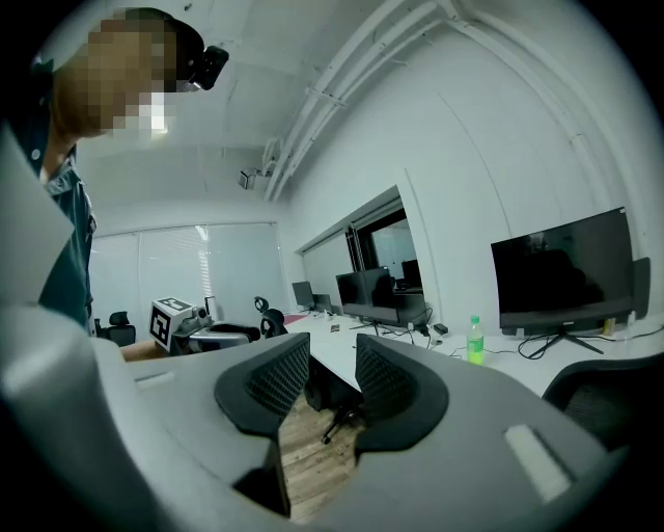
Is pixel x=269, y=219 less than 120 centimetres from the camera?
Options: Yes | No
No
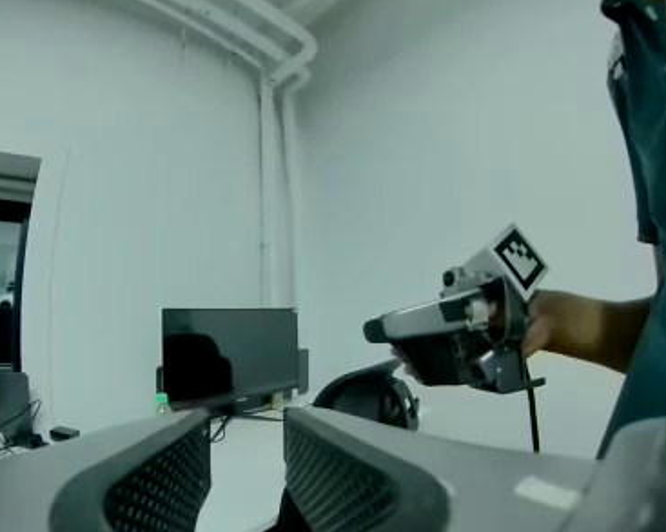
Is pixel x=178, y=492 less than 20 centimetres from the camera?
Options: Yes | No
Yes
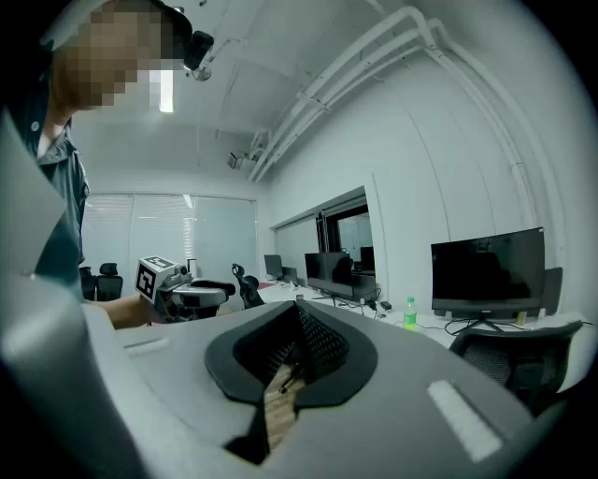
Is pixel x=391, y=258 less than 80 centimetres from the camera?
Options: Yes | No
No
